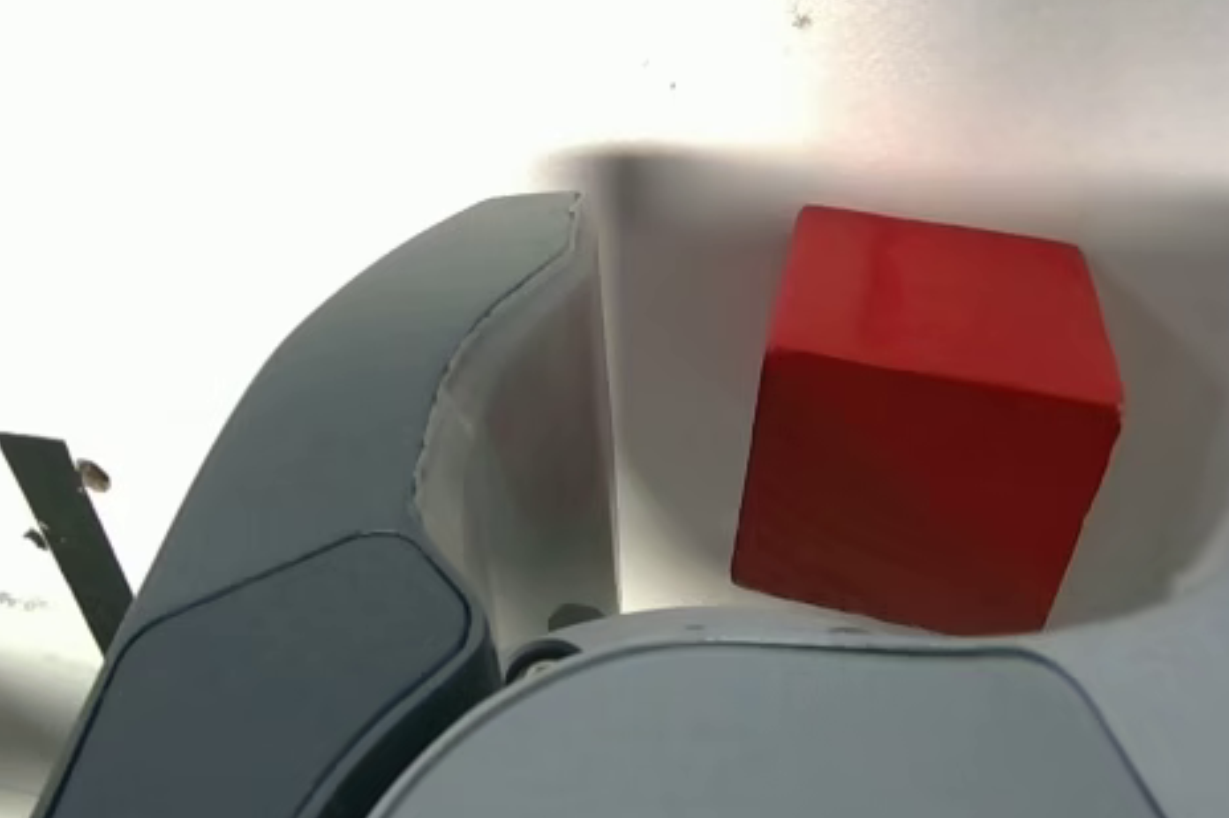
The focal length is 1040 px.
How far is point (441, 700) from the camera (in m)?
0.066
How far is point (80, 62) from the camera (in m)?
0.177
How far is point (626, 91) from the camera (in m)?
0.152
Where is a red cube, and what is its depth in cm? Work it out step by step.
Pixel: (941, 382)
Edges: (757, 399), (1108, 453)
Span in pixels = √((1108 - 757)² + (453 - 399)²) = 355 px
Physical span ≈ 3.8 cm
Distance from the camera = focal length · physical span / span in pixels = 1040 · 3.8 / 355 = 11.1 cm
